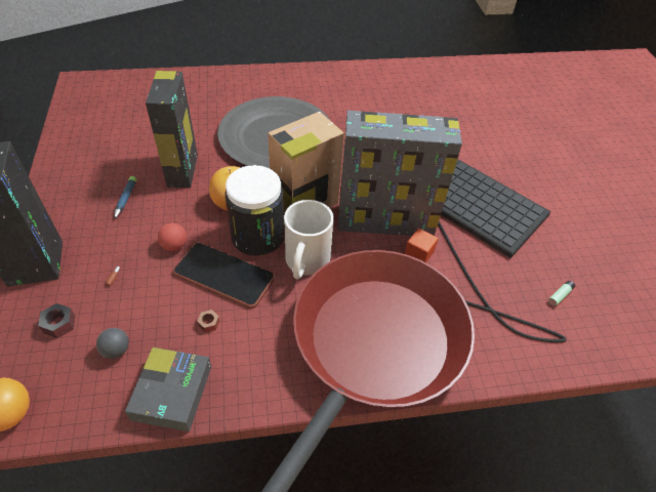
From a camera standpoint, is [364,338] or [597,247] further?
[597,247]

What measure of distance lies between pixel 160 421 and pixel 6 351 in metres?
0.245

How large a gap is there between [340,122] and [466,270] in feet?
1.325

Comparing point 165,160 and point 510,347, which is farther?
point 165,160

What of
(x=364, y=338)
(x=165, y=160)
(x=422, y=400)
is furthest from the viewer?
(x=165, y=160)

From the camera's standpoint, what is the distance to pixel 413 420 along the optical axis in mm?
1485

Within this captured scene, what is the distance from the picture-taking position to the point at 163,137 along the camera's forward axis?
829 millimetres

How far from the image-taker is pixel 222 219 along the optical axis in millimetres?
871

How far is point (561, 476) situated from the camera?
1.407 metres

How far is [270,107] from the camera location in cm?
105.2

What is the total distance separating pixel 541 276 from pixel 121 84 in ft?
2.906

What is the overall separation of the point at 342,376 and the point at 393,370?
68 millimetres

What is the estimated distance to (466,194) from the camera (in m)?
0.910

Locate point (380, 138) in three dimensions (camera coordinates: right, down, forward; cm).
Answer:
(7.1, -14.4, 71.8)

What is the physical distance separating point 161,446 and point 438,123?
55.6cm

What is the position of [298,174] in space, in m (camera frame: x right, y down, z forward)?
(-0.043, -0.105, 0.789)

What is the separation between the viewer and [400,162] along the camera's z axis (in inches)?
29.44

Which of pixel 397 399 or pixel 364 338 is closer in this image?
pixel 397 399

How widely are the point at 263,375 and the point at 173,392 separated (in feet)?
0.379

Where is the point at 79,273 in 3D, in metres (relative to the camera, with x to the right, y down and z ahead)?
(-0.368, 0.040, 0.791)

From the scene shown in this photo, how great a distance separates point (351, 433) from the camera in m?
1.455

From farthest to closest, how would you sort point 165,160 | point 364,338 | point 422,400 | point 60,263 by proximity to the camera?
point 165,160, point 60,263, point 364,338, point 422,400

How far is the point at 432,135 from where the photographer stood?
725 mm
